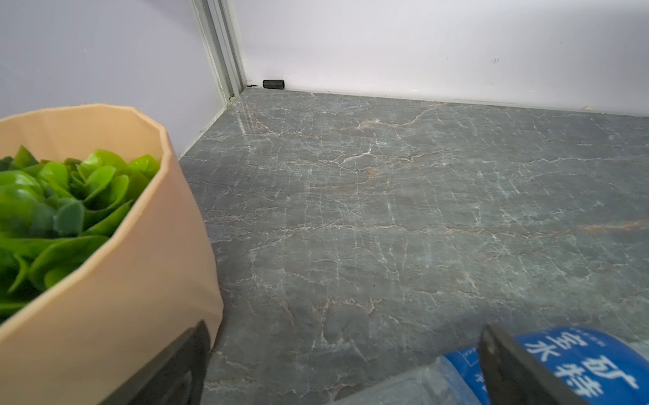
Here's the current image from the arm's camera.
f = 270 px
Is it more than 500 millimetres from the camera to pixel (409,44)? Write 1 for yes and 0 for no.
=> 0
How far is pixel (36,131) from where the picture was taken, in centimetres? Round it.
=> 15
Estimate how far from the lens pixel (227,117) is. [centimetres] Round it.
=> 38
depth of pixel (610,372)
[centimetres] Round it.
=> 11
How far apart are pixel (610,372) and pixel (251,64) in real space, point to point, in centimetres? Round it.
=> 50
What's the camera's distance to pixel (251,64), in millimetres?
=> 451
